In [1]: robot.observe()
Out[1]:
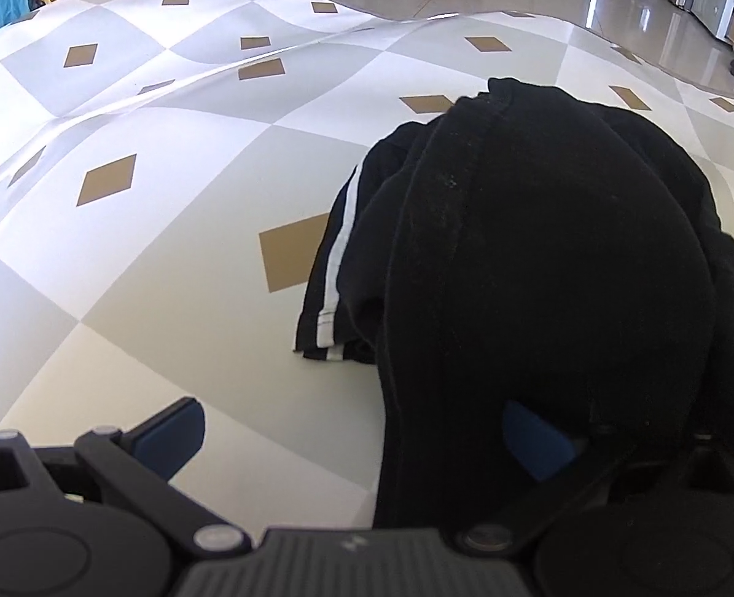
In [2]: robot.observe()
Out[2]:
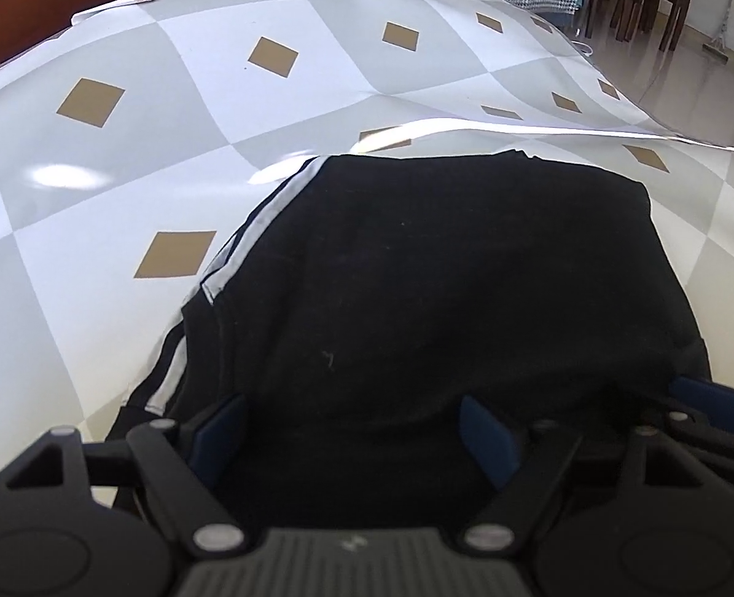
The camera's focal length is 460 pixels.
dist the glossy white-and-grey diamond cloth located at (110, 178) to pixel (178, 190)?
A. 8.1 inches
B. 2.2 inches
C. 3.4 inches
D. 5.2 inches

B.

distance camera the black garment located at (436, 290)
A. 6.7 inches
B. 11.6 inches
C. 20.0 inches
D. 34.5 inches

A.

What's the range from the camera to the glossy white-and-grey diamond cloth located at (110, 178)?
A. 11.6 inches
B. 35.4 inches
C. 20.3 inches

A.

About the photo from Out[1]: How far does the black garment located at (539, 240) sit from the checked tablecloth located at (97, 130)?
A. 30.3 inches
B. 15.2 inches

B.

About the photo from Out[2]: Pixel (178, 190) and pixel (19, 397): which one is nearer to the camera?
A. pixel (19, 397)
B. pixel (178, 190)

A.

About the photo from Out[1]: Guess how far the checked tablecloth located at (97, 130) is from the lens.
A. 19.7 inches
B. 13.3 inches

B.

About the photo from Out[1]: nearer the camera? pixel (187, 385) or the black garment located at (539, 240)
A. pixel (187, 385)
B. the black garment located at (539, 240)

B.

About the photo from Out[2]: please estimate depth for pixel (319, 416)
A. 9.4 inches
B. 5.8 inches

B.

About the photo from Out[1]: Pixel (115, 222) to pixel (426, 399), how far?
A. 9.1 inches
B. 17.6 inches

A.

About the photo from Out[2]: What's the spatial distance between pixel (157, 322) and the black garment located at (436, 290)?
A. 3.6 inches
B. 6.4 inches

B.

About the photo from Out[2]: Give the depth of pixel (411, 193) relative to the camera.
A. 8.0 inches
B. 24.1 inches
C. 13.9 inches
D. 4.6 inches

A.

